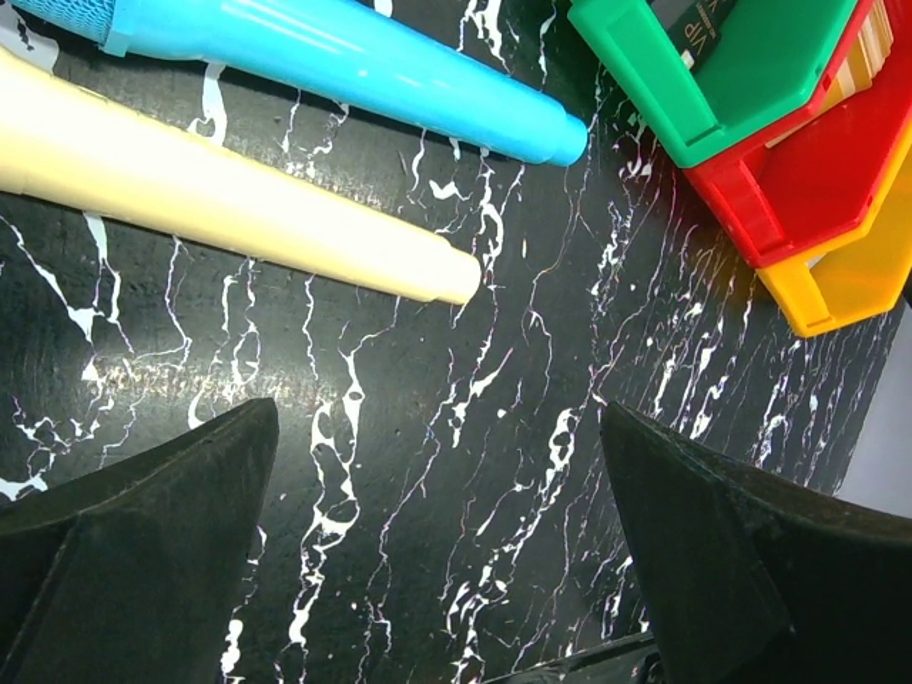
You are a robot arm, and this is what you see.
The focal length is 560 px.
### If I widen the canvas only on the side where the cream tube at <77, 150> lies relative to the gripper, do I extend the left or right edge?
left

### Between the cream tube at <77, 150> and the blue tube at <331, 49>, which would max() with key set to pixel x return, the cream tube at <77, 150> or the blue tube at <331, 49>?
the blue tube

